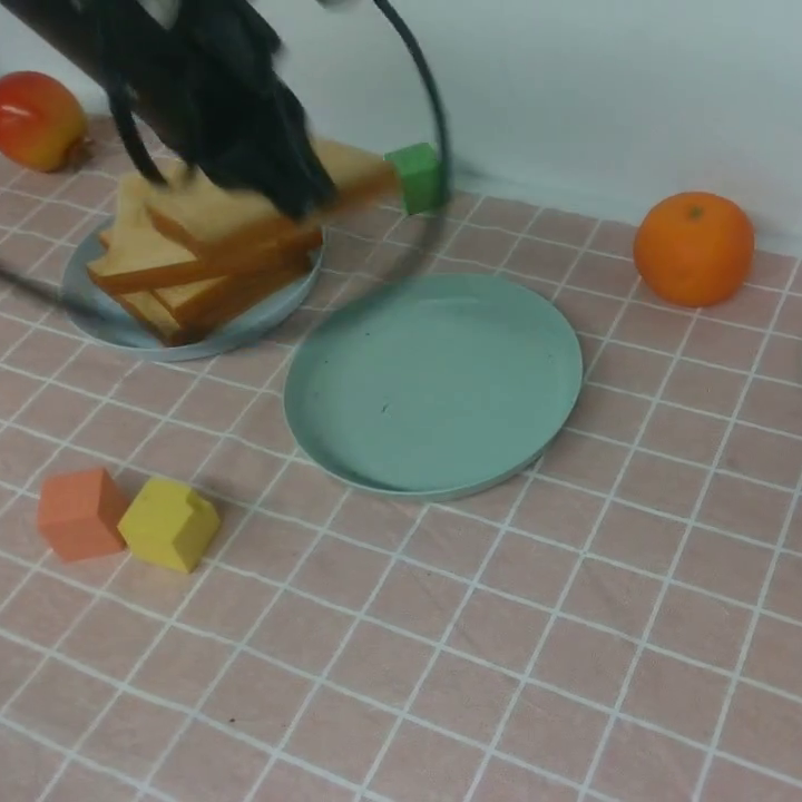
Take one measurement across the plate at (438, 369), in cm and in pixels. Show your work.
True span ≈ 18.7 cm
Opposite edges: (297, 441), (575, 335)
Apparent span = √((575 - 297)² + (441 - 335)²) = 298 px
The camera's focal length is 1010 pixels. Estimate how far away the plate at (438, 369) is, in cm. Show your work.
Distance = focal length · true span / apparent span = 1010 · 18.7 / 298 = 63.4 cm
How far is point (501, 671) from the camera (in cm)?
51.2
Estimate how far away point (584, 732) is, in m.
0.49
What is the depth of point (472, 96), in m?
0.73
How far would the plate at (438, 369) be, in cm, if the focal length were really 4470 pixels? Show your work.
Distance = focal length · true span / apparent span = 4470 · 18.7 / 298 = 280.5 cm
